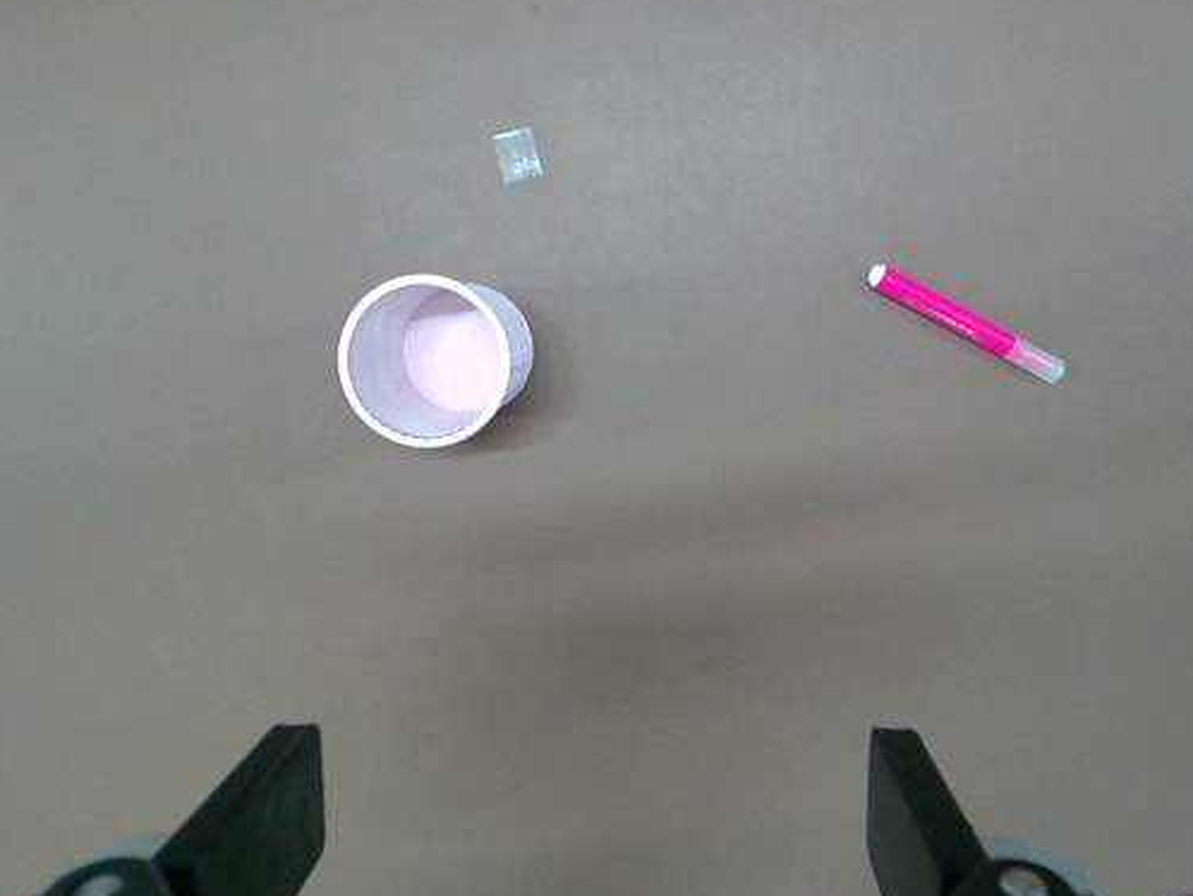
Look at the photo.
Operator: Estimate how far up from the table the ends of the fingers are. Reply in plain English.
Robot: The drop is 41.9 cm.
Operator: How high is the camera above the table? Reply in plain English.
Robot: The camera is at 57.4 cm.
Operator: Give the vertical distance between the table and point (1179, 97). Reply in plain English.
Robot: It's 0.0 cm up.
